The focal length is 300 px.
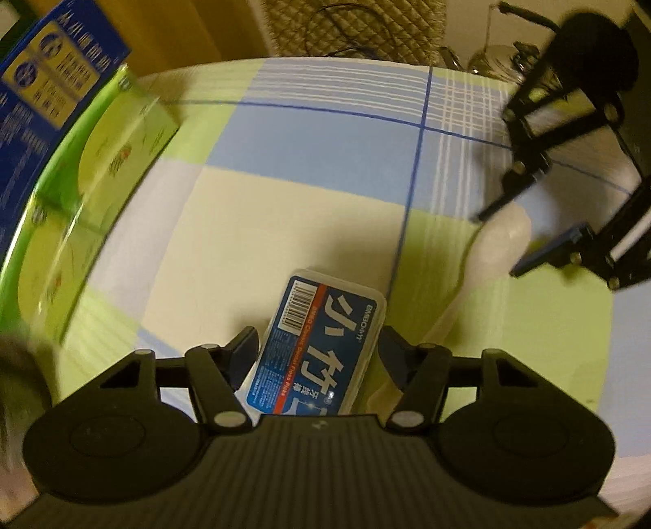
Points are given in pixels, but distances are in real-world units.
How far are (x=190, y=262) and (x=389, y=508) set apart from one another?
212 mm

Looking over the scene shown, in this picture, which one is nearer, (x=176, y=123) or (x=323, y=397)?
(x=323, y=397)

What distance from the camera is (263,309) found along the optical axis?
0.632ft

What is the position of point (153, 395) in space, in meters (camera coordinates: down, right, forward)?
(0.035, -0.043, 0.065)

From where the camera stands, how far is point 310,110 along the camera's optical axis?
0.24m

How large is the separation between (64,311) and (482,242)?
35.6 centimetres

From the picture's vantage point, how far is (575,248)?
0.388ft

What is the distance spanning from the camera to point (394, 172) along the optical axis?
0.21m

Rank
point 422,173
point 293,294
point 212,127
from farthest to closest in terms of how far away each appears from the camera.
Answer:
point 212,127, point 422,173, point 293,294

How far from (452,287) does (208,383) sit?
5.96 inches

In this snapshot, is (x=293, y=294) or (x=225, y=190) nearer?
(x=293, y=294)

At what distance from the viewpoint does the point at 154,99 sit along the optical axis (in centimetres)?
22.1

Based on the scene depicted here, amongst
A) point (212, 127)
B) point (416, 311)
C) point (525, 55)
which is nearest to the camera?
point (416, 311)

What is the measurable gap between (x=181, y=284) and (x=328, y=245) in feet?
0.37

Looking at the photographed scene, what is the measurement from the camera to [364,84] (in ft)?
0.79

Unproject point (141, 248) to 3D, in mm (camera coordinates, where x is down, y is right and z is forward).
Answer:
(-9, -153, 229)

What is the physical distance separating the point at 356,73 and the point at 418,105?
0.235 feet

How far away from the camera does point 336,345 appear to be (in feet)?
0.45

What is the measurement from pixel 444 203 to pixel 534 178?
2.86 inches

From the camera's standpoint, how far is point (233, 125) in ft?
0.83

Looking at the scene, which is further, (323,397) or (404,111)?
(404,111)

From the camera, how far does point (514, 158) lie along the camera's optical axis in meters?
0.13

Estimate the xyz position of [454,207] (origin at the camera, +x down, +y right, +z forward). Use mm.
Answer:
(-35, 91, 190)
